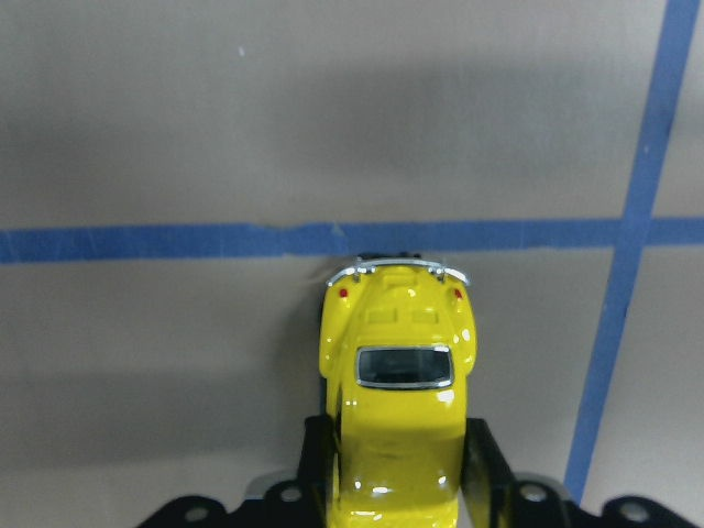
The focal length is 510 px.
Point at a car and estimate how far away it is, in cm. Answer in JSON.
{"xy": [397, 358], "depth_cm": 13.9}
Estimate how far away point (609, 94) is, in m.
0.149
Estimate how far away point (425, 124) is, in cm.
14.6
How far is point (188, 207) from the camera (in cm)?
14.7
